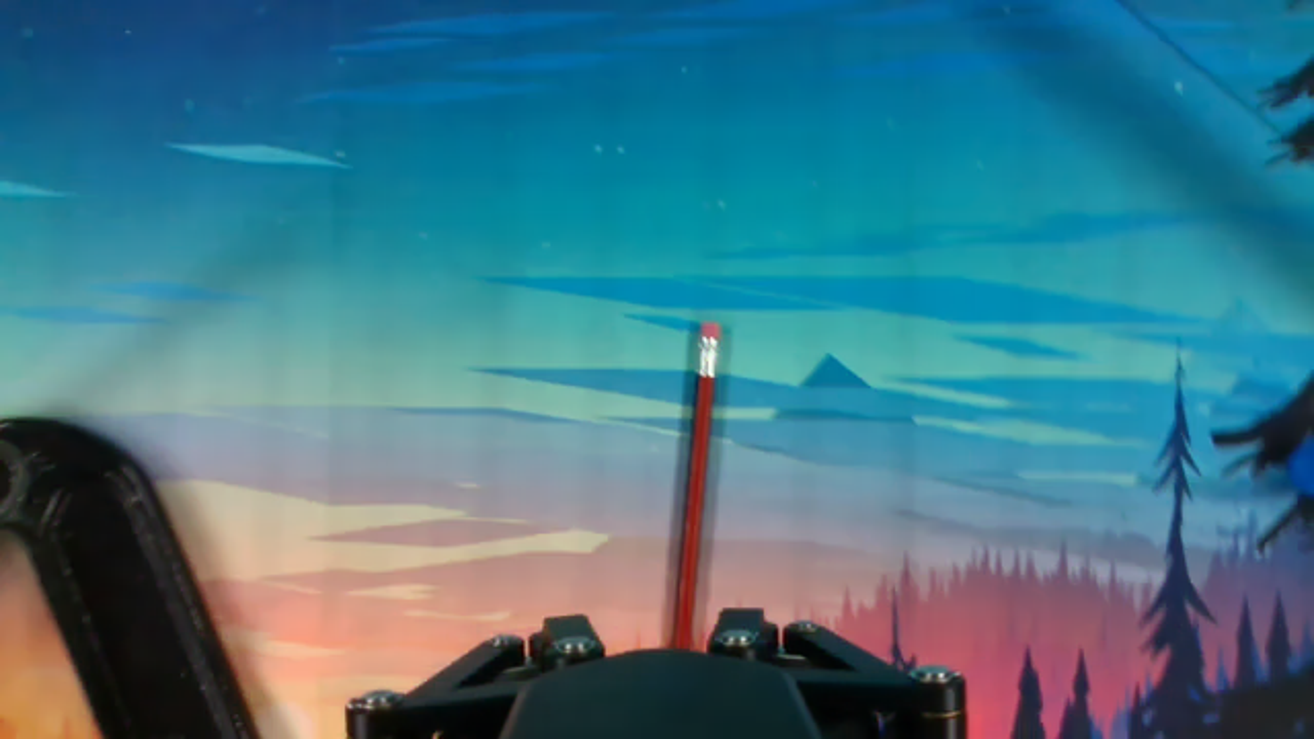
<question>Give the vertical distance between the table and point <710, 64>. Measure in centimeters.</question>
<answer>0.0</answer>
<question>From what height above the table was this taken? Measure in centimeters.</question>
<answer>35.0</answer>
